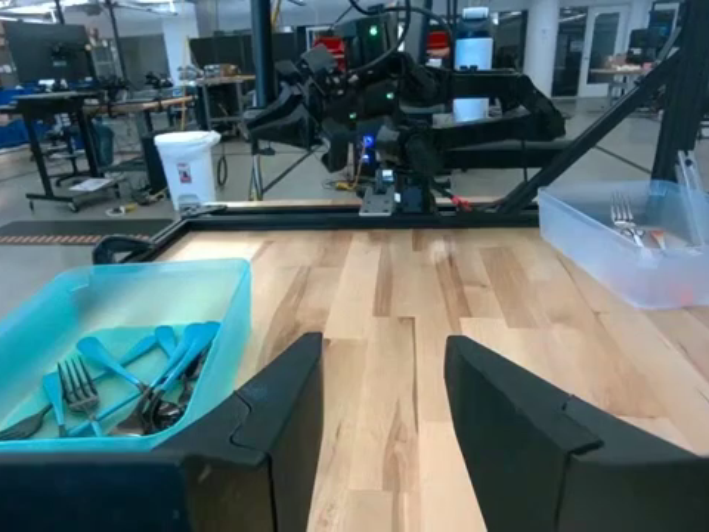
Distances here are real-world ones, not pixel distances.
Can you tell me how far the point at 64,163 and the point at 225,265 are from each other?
5.33m

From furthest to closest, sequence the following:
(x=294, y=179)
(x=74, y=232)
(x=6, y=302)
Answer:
(x=294, y=179) > (x=74, y=232) > (x=6, y=302)

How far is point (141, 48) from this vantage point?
4956 millimetres

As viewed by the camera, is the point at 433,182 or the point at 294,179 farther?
the point at 294,179

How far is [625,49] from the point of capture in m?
4.70

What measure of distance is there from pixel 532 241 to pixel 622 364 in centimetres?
29.4

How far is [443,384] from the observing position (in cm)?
38.0

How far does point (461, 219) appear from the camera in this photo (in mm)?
730

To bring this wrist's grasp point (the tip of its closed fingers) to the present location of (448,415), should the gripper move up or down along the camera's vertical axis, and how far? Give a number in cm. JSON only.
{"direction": "down", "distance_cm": 8.8}

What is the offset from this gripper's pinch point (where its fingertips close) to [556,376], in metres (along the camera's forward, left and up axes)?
(0.275, -0.154, -0.068)

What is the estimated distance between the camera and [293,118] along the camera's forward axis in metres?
0.61

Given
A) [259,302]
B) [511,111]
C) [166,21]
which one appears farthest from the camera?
[166,21]

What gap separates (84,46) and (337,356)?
453.0cm

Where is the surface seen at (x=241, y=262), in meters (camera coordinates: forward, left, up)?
(0.452, 0.108, 0.003)

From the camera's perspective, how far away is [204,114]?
493.3 cm

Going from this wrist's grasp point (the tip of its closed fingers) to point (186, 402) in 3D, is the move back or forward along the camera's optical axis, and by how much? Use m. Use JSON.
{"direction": "forward", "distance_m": 0.256}

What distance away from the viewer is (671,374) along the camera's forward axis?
0.38 meters

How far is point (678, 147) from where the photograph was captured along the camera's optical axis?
0.65 metres

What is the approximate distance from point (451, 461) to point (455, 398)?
23.5 centimetres

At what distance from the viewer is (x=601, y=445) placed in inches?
2.36

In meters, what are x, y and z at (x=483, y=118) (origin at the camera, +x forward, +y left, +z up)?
(0.769, -0.205, 0.234)

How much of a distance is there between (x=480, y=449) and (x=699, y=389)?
36.8cm

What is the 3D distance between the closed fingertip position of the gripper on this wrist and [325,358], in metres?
0.32

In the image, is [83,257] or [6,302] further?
[83,257]

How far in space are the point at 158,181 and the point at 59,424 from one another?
4528 mm

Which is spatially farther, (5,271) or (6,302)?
(5,271)

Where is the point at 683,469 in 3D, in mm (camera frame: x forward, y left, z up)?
(43, -29, -18)
